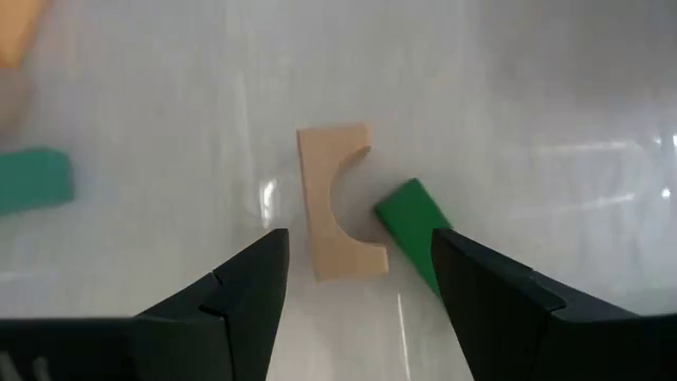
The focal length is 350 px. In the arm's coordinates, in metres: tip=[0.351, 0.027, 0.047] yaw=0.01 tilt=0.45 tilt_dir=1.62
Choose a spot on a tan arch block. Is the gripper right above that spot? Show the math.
Tan arch block: at (322, 202)
Going straight down, the gripper lands at: (363, 241)
Gap right in the image ≈ -0.017 m
Gap up in the image ≈ 0.016 m
Image right, in the arm's axes = (cos(yaw), sin(yaw)) = (cos(0.01), sin(0.01)) = (1.000, 0.010)
Image up, in the arm's axes = (-sin(yaw), cos(yaw)) = (-0.010, 1.000)
Move = gap right × image right + gap up × image up = -0.017 × (1.000, 0.010) + 0.016 × (-0.010, 1.000) = (-0.017, 0.016) m
Goal = tip + move = (0.351, 0.027) + (-0.017, 0.016) = (0.334, 0.043) m
Distance to move = √((-0.017)² + 0.016²) = 0.023 m
Lined up (within 0.02 m)? 0.023 ≥ 0.02, so no
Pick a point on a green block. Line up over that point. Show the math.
Green block: at (416, 224)
Going straight down, the gripper lands at: (363, 241)
Gap right in the image ≈ 0.025 m
Gap up in the image ≈ 0.007 m
Image right, in the arm's axes = (cos(yaw), sin(yaw)) = (cos(0.01), sin(0.01)) = (1.000, 0.010)
Image up, in the arm's axes = (-sin(yaw), cos(yaw)) = (-0.010, 1.000)
Move = gap right × image right + gap up × image up = 0.025 × (1.000, 0.010) + 0.007 × (-0.010, 1.000) = (0.025, 0.007) m
Goal = tip + move = (0.351, 0.027) + (0.025, 0.007) = (0.376, 0.034) m
Distance to move = √(0.025² + 0.007²) = 0.026 m
Lined up to begin with (within 0.02 m)? 0.026 ≥ 0.02, so no
